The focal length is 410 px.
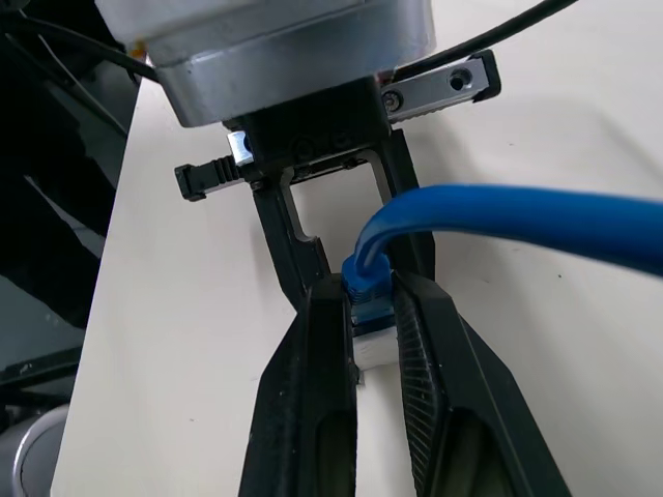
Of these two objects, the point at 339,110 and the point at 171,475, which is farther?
the point at 171,475

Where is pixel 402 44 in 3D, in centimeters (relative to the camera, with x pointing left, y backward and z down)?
(-1.3, -7.1, -3.6)

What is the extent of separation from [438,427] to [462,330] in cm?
1.7

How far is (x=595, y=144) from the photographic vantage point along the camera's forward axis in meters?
0.173

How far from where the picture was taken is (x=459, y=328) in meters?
0.070

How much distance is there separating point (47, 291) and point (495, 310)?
3.010 feet

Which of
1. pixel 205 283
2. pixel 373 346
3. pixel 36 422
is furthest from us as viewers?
pixel 36 422

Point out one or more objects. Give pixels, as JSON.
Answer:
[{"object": "blue cable", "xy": [518, 212]}]

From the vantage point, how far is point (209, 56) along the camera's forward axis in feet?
0.228

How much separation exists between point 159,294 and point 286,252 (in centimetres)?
9.4

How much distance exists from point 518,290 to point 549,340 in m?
0.020

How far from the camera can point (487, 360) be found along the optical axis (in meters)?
0.066

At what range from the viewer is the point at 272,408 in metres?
0.062

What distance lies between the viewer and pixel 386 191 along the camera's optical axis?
120 mm

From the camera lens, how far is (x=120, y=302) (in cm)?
18.3

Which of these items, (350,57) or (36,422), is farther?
(36,422)

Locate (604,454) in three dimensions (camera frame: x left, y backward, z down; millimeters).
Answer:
(-79, -115, 58)

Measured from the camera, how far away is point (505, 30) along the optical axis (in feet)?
0.442
